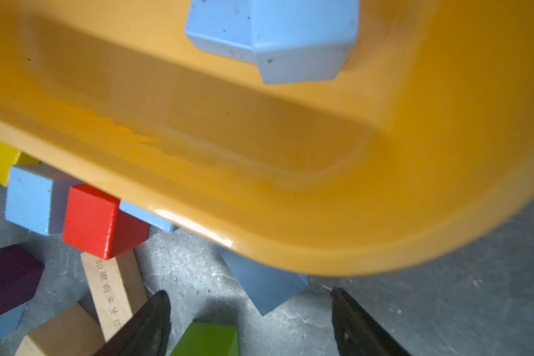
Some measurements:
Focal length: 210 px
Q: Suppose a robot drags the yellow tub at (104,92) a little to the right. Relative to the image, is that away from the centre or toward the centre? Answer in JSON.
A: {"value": "toward the centre"}
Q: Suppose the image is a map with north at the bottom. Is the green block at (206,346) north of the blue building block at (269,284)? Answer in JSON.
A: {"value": "yes"}
